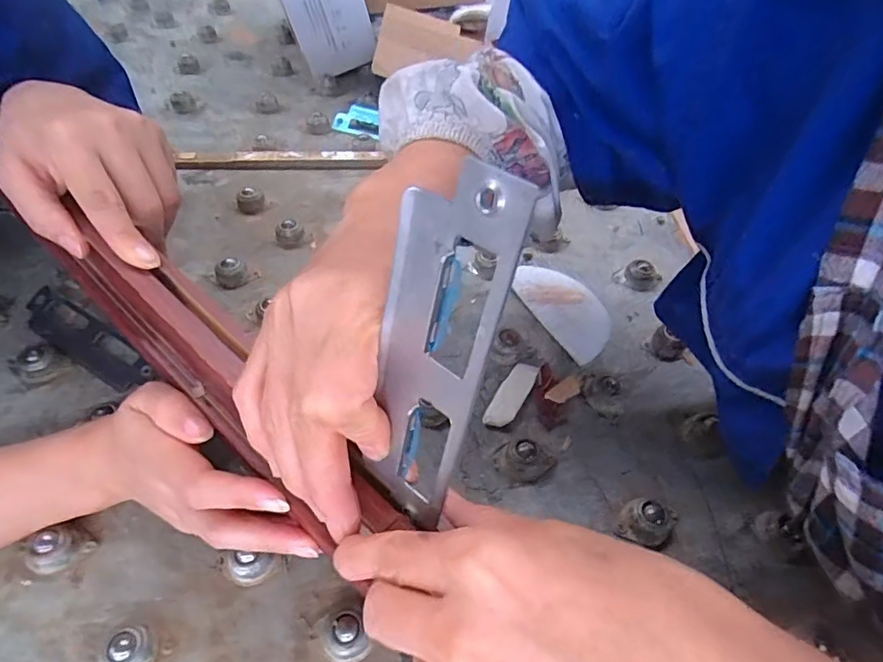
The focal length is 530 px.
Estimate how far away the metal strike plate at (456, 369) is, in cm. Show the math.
Edges: (487, 164), (388, 494)
True size ≈ 11.0 cm
Size in pixels = sqrt((487 - 388)^2 + (494 - 164)^2) = 345 px
Distance = focal length * true size / size in pixels = 530 * 11.0 / 345 = 16.9 cm
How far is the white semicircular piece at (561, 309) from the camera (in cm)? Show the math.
Edges: (519, 265), (599, 354)
True size ≈ 10.4 cm
Size in pixels = sqrt((599 - 519)^2 + (354 - 265)^2) = 120 px
Distance = focal length * true size / size in pixels = 530 * 10.4 / 120 = 45.9 cm
